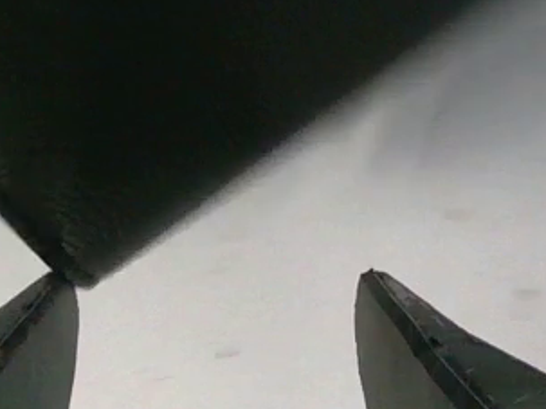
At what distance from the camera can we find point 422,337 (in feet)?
0.356

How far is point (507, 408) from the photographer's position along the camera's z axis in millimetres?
85

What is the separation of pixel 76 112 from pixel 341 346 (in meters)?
0.085

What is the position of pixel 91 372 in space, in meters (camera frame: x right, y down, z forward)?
(-0.042, 0.038, 0.176)

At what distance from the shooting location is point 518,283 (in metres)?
0.180

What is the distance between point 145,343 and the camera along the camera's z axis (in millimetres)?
175

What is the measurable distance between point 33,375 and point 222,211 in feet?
0.229

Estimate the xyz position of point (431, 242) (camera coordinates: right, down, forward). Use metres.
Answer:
(0.035, 0.008, 0.176)

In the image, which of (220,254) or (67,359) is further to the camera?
(220,254)

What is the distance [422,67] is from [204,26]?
0.174ft

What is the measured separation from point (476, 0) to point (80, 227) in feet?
0.309

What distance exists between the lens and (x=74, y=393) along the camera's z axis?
176 millimetres

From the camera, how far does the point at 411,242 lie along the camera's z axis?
17.5 centimetres

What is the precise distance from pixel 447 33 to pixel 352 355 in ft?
0.245

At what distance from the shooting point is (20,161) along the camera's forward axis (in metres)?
0.127

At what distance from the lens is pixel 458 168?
17.3 cm

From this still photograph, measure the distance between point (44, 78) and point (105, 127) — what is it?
0.044 ft

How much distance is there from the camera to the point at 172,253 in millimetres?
172

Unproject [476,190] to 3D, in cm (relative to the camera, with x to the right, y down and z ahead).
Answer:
(4.4, -0.3, 17.4)
